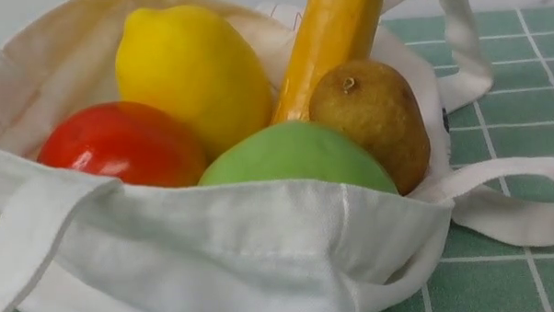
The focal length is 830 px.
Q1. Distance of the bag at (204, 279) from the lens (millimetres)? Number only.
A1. 281

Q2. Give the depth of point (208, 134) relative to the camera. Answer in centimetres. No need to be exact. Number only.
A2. 37

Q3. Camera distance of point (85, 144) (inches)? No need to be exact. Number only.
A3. 13

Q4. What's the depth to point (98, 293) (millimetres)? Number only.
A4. 307

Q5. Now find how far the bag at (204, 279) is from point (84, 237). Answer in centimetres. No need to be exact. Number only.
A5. 4

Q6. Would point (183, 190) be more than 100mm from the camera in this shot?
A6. yes

